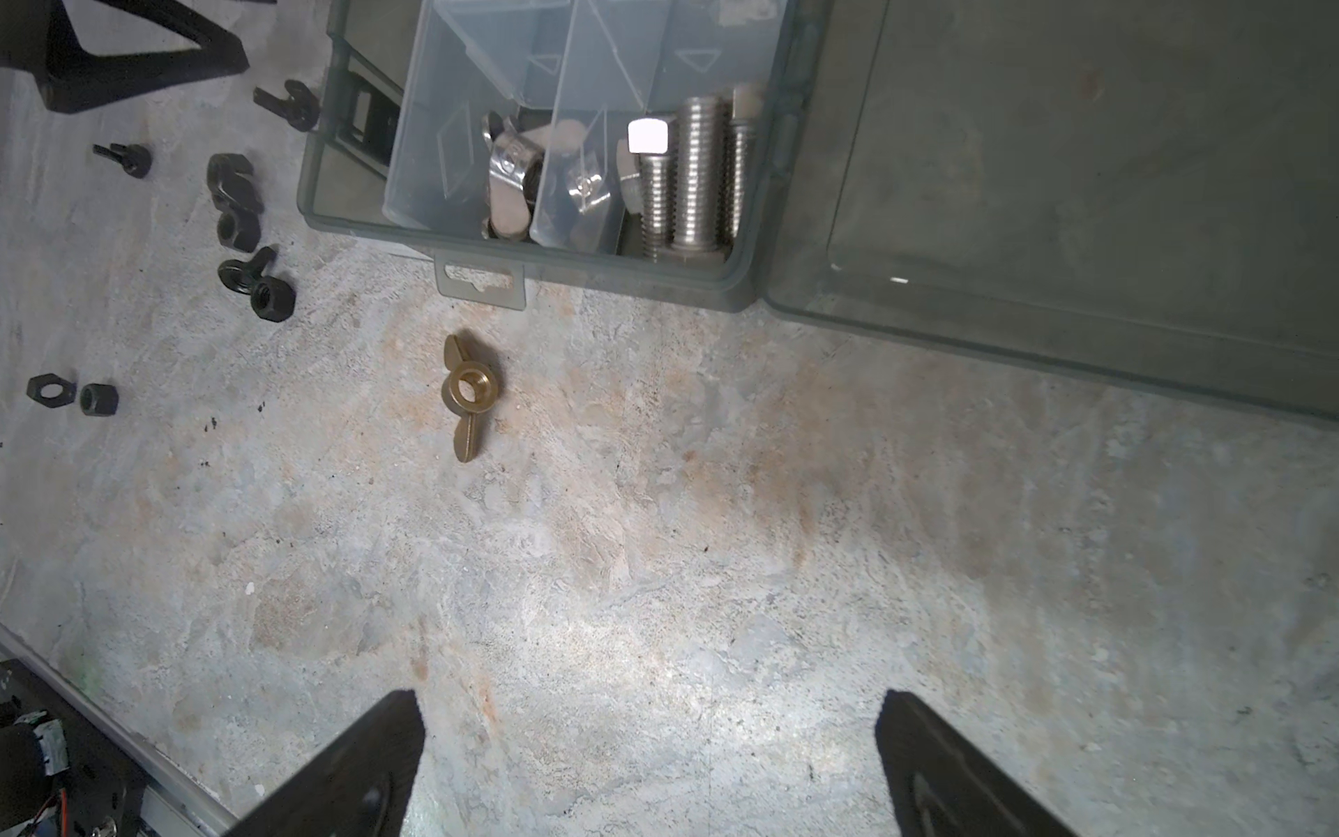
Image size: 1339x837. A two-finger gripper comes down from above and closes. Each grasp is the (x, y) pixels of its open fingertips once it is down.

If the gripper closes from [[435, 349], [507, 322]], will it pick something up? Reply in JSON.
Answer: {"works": false, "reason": "slips"}

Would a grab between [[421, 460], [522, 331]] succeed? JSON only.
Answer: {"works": false, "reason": "blocked"}

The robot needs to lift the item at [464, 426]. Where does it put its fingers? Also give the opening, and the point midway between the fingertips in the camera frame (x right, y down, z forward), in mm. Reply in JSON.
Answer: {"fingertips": [[441, 407], [514, 389]], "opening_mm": 43, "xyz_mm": [-80, -21, 221]}

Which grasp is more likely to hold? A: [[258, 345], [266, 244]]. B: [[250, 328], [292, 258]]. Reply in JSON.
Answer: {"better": "B", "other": "slips"}

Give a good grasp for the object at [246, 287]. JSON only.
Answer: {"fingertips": [[232, 303], [294, 286]]}

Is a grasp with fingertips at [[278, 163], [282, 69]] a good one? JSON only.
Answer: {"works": true}

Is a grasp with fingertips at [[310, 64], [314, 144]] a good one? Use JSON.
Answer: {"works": true}

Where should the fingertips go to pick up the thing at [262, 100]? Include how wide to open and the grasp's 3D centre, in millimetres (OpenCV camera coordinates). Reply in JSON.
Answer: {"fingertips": [[255, 128], [341, 90]], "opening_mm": 74, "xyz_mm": [-203, -183, 272]}

